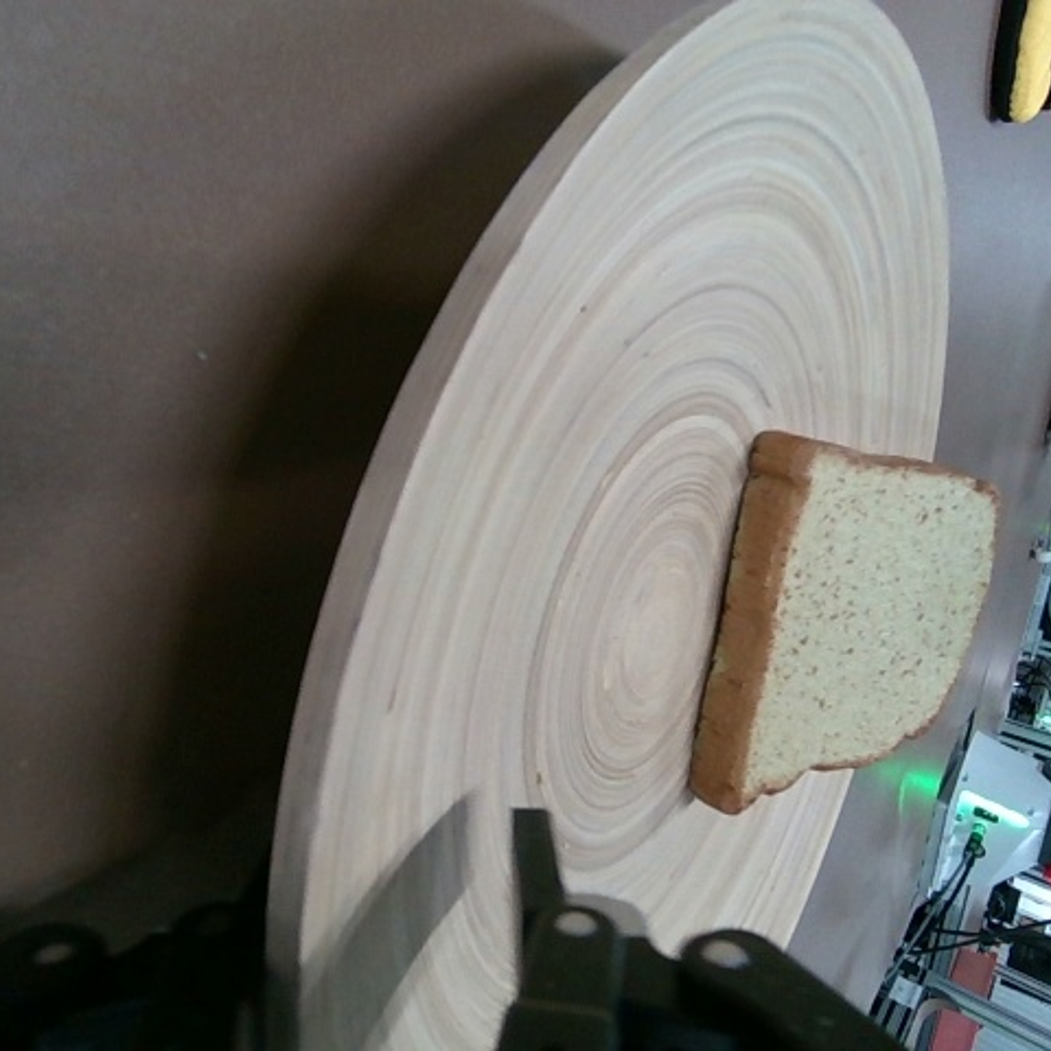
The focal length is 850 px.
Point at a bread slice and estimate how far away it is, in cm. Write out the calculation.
Location: (863, 552)
Edges: (819, 768), (882, 457)
Size in pixels = sqrt((882 - 819)^2 + (768 - 457)^2) = 317 px
Physical size: about 10.5 cm
Depth = focal length * physical size / size in pixels = 850 * 10.5 / 317 = 28.2 cm
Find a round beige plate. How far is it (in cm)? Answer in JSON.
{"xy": [712, 268], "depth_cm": 18.8}
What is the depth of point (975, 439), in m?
0.664
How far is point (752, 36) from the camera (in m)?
0.142
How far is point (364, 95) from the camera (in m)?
0.130
